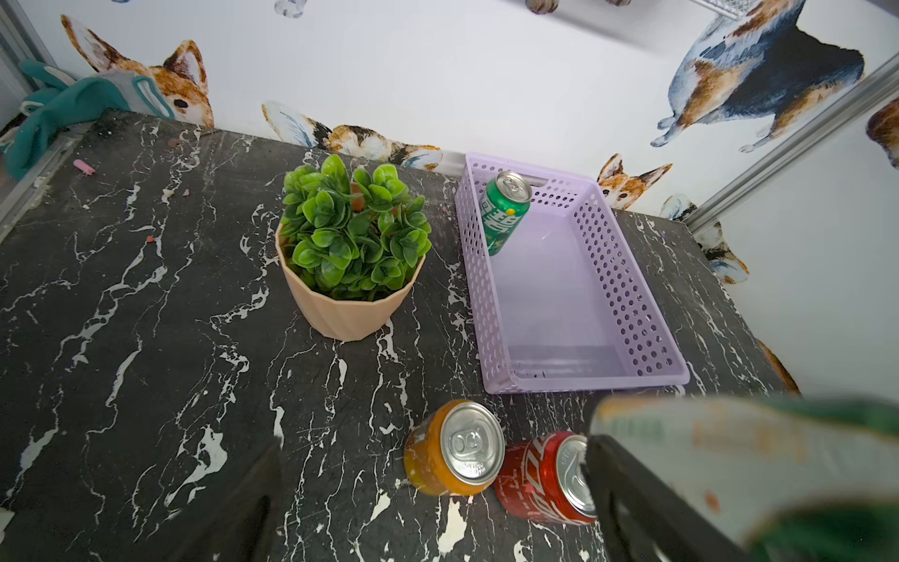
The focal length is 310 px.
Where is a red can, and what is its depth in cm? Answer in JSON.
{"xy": [541, 484], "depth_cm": 26.0}
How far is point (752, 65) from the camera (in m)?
0.486
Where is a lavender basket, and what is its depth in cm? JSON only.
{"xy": [569, 322], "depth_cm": 48.2}
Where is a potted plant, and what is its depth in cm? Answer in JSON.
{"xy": [354, 244], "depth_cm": 26.7}
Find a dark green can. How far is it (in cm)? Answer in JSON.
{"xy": [504, 200], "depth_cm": 41.6}
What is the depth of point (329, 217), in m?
0.263
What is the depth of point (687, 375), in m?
0.382
